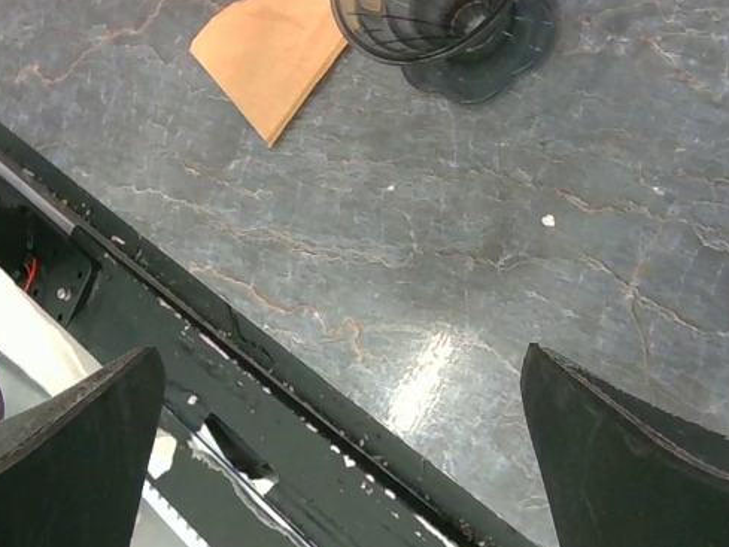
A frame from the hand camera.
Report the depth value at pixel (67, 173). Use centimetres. About 54 cm.
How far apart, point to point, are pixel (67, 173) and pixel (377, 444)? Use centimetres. About 36 cm.
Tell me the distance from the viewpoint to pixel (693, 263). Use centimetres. About 31 cm.
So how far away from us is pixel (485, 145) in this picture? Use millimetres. About 371 mm.
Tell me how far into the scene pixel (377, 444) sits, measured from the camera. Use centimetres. About 39 cm.
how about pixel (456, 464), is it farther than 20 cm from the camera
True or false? True.
